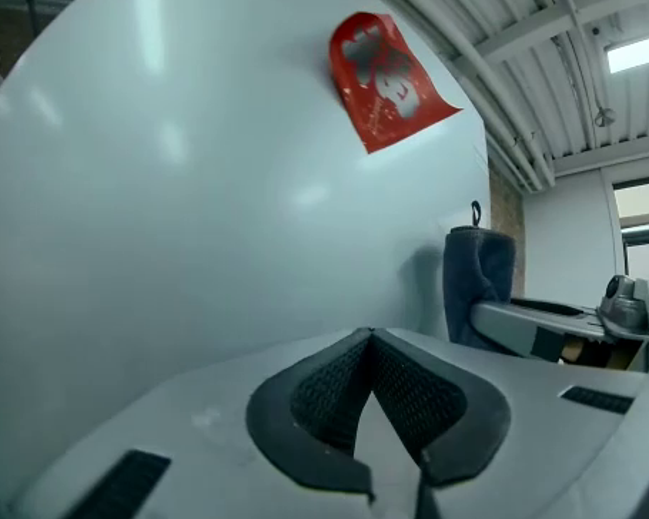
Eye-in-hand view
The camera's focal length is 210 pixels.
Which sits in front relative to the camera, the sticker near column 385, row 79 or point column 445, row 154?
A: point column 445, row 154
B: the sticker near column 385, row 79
B
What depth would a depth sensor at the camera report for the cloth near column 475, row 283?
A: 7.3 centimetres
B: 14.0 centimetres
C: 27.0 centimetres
B
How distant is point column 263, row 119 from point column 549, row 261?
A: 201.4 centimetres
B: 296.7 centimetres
B
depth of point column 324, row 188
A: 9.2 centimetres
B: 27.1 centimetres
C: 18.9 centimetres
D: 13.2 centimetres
D
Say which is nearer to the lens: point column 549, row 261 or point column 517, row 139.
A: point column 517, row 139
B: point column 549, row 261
A
